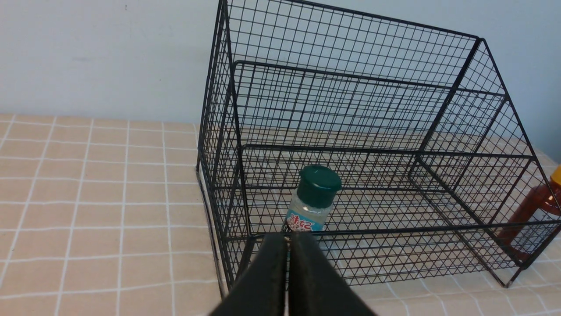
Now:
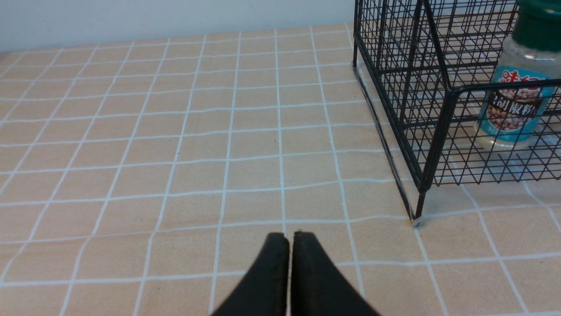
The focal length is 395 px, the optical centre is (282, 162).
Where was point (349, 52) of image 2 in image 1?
[195, 154]
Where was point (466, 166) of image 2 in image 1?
hidden
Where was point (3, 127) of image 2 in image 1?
out of view
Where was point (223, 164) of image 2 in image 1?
[61, 263]
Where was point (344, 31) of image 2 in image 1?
[192, 133]
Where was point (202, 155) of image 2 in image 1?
[40, 252]
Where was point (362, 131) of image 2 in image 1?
[196, 233]
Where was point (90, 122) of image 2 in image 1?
out of view
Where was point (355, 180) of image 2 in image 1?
[185, 280]
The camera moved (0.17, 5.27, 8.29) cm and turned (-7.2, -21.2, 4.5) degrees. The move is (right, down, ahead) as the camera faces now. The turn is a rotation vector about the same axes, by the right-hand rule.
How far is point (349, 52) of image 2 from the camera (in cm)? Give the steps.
Same point in image 1: (195, 154)
Lens distortion: small
Without the rotation = (195, 154) rotated by (7.2, 21.2, -4.5) degrees = (341, 105)
Shift in y = 105 − 52 = 53 px
Pixels from centre = 105 − 162 = -57 px
Depth = (focal length × move down − pixels from centre × move ahead) / shift = (395 × 5.27 − (-57) × 8.29) / 53 = (2081.65 − (-472.53)) / 53 = 2554.18 / 53 = 48.2 cm
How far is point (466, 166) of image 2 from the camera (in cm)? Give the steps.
Same point in image 1: hidden, so can't triangulate
Depth by eye ≈ 32.5 cm
